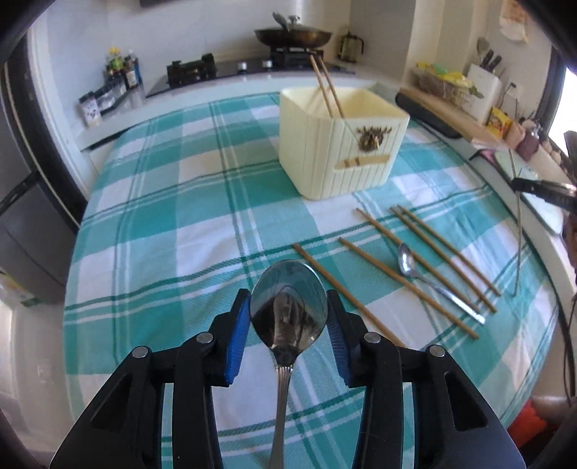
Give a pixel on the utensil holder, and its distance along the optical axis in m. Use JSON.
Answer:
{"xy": [343, 151], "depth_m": 0.247}

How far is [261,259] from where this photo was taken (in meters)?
0.251

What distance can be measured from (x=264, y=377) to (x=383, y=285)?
0.162 metres

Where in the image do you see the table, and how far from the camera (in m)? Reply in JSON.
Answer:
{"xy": [150, 224], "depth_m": 0.275}

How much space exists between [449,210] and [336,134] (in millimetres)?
258

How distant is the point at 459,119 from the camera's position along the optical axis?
43.6 cm

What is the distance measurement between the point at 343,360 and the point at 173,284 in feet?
0.701

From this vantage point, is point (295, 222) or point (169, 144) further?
point (169, 144)

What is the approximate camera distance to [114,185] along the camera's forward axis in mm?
330

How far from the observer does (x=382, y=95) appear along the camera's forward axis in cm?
61.5

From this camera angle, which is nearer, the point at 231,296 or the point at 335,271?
the point at 231,296

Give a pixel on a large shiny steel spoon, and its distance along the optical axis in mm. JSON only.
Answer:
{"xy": [289, 310], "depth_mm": 101}

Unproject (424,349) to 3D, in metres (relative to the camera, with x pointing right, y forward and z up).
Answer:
(0.151, 0.188, -0.120)

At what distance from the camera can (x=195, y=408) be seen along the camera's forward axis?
4.5 cm

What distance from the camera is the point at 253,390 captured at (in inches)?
6.62

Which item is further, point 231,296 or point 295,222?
point 295,222

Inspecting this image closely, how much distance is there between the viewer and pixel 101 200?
1.013 feet

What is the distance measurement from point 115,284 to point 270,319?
0.241 meters

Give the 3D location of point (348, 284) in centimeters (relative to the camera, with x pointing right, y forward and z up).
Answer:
(6.8, 23.6, -5.0)

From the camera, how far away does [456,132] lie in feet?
1.326
